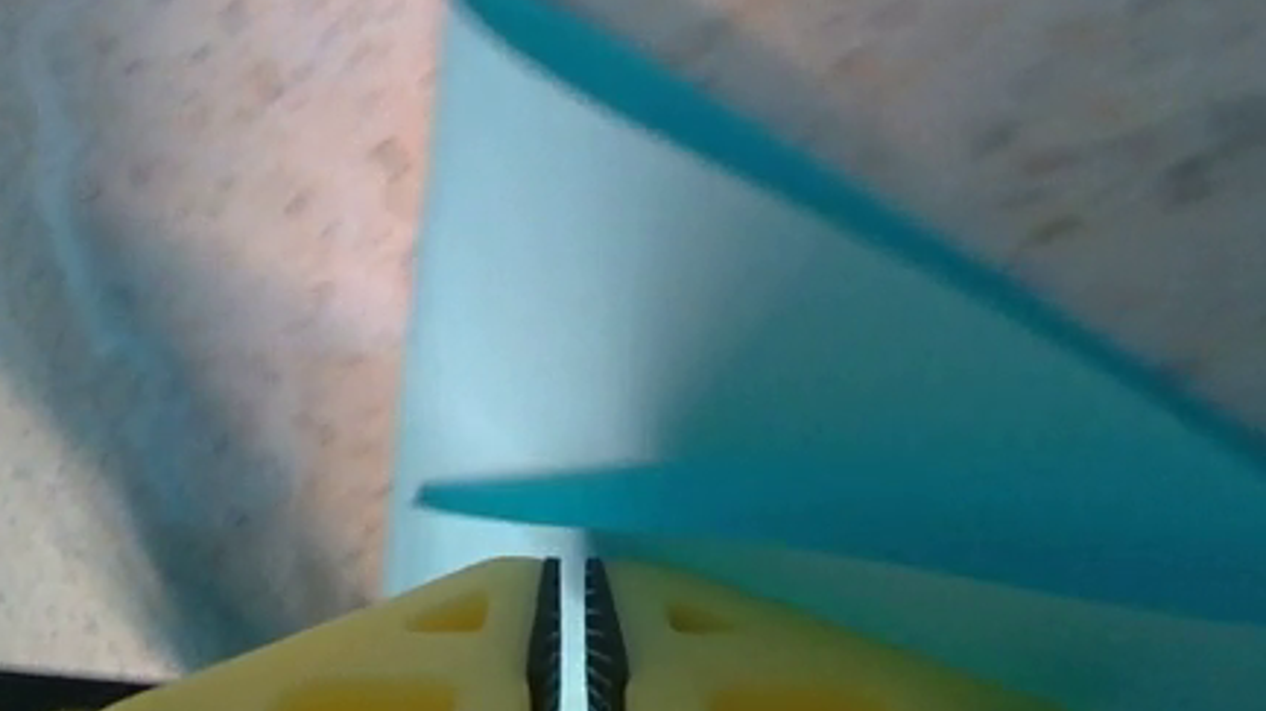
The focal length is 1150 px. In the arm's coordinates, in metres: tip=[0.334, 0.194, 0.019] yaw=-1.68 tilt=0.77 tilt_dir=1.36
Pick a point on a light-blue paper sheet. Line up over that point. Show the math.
Light-blue paper sheet: at (691, 352)
Going straight down, the gripper lands at: (676, 535)
Offset right in the image ≈ 0.006 m
Offset up in the image ≈ 0.023 m
Image right, in the arm's axes = (cos(yaw), sin(yaw)) = (cos(-1.68), sin(-1.68)) = (-0.109, -0.994)
Image up, in the arm's axes = (-sin(yaw), cos(yaw)) = (0.994, -0.109)
Move = offset right * image right + offset up * image up = 0.006 * (-0.109, -0.994) + 0.023 * (0.994, -0.109) = (0.022, -0.008) m
New position = tip + move = (0.334, 0.194) + (0.022, -0.008) = (0.356, 0.186) m
Distance to move = sqrt(0.022^2 + (-0.008)^2) = 0.023 m
Lined up before the move (within 0.02 m)? 0.023 >= 0.02, so no
